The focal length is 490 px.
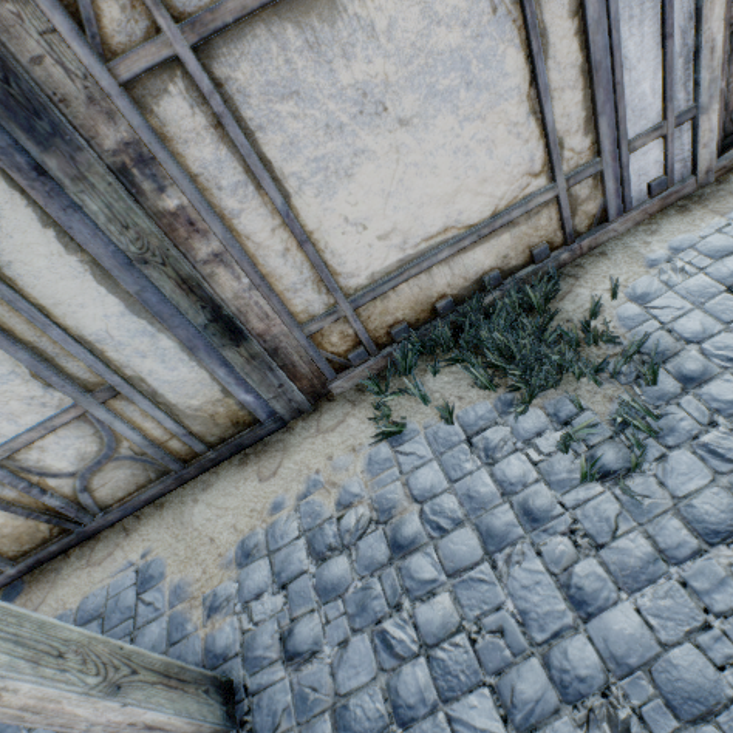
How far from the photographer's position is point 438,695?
7.74 feet

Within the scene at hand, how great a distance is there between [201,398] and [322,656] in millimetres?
1898

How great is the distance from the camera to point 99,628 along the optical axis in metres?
3.56

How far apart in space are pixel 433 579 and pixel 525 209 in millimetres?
2542

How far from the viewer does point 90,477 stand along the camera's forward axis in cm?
387

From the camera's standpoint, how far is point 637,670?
205 cm

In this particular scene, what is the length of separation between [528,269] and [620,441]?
1.62 metres

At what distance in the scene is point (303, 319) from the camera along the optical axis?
357cm

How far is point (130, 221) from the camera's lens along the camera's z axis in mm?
2834

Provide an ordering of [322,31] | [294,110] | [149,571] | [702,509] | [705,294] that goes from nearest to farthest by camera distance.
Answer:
1. [702,509]
2. [322,31]
3. [294,110]
4. [705,294]
5. [149,571]

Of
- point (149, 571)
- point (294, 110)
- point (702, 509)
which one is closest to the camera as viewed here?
point (702, 509)

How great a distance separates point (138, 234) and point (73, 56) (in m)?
0.84

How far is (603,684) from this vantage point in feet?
6.83

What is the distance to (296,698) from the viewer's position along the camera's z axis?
2663mm

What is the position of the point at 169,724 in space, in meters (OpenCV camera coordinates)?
(-0.90, 1.66, 2.44)

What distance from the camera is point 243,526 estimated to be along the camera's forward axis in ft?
11.7

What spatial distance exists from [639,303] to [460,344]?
1315 millimetres

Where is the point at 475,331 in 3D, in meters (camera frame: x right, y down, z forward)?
(0.83, -0.26, 3.61)

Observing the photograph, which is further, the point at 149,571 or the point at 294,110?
the point at 149,571

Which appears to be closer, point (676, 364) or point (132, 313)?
point (676, 364)

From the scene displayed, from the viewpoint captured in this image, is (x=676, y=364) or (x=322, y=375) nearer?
(x=676, y=364)

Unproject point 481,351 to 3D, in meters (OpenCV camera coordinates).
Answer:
(0.88, -0.12, 3.65)

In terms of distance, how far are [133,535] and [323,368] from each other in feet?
6.32
